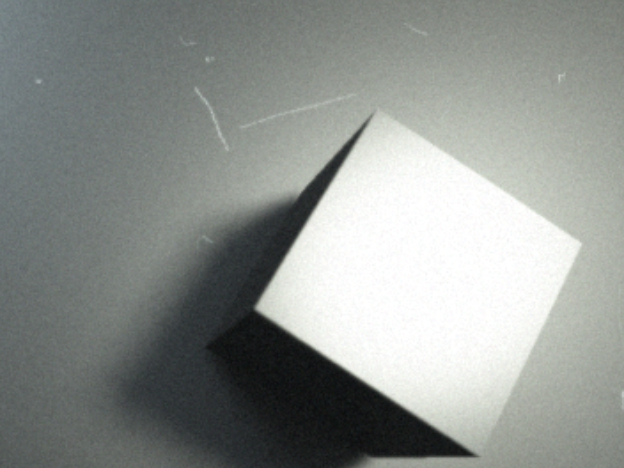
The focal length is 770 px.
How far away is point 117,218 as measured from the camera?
6.17 inches

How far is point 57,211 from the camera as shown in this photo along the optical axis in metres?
0.153

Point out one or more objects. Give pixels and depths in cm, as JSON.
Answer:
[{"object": "cube", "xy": [397, 298], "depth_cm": 12.6}]

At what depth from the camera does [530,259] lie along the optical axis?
13.5 centimetres

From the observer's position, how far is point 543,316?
133mm

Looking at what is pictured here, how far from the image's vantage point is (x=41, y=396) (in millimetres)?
142

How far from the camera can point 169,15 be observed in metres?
0.174

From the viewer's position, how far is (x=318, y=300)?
0.398 feet

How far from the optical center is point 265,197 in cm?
16.9
